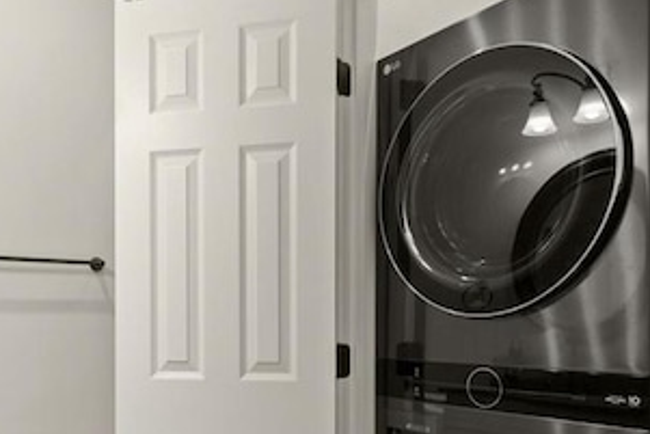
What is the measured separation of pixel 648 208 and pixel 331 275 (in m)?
0.70

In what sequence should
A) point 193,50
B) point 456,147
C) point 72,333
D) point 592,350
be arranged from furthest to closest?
point 72,333 > point 193,50 > point 456,147 > point 592,350

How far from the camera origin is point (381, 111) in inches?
68.0

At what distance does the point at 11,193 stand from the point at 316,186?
1.43 metres

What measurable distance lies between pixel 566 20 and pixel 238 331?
972mm

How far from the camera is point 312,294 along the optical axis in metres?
1.65

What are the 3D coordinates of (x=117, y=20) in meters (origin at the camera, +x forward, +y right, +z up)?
(1.82, -0.57, 0.53)

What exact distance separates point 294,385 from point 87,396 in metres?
1.36

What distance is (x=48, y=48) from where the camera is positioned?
104 inches

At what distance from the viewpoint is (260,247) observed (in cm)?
168

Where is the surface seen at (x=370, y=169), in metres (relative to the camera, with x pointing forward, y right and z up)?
(1.73, 0.10, 0.11)

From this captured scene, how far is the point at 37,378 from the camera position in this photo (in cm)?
246

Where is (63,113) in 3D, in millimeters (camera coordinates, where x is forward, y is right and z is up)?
(2654, -1064, 416)

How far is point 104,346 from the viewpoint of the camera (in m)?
2.64

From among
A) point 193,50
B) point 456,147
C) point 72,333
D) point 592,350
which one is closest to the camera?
point 592,350

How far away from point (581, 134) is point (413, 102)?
438 mm

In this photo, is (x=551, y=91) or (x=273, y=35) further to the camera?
(x=273, y=35)

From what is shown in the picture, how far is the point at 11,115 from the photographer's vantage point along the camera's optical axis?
8.25 feet

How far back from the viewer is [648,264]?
1178 millimetres

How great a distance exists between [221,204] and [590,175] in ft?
2.81

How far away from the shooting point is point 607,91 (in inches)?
49.7

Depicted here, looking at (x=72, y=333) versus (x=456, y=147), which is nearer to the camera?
(x=456, y=147)

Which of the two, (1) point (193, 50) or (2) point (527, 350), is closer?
(2) point (527, 350)
